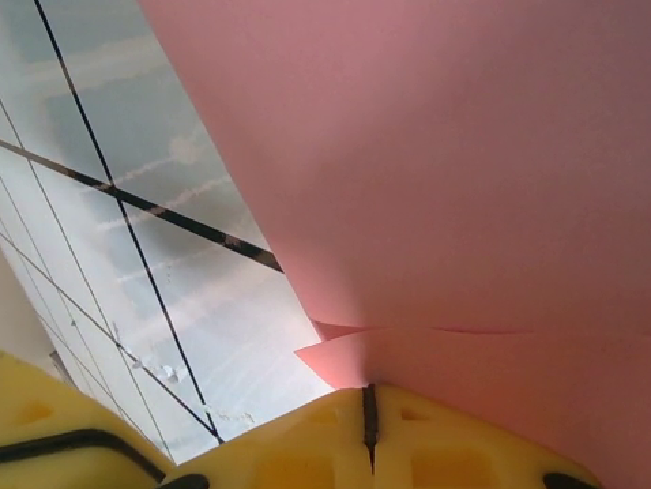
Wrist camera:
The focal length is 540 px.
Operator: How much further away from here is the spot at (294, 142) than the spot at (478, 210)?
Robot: 0.020 meters.
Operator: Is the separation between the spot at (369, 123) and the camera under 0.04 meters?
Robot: No.
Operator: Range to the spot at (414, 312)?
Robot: 0.076 meters.
